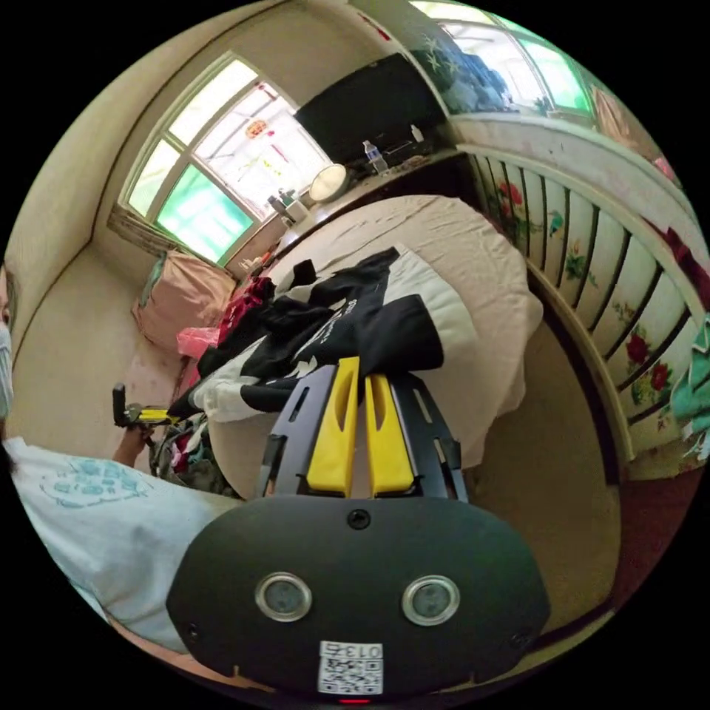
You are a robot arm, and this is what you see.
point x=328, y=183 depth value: 993 mm
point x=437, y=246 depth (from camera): 425 mm
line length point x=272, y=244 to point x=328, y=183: 721 mm
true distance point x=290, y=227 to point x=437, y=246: 1193 mm
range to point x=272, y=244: 1476 mm
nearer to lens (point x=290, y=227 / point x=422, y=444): Point x=422, y=444
